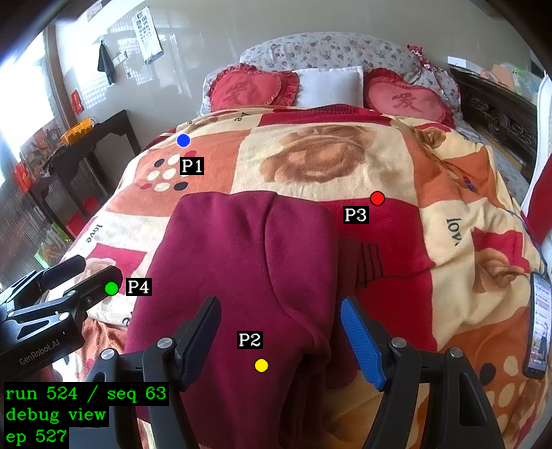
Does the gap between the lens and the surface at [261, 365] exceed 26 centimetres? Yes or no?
no

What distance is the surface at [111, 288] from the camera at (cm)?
12 centimetres

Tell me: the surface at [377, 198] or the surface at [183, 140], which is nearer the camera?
the surface at [377, 198]

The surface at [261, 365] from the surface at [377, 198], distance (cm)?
25 centimetres

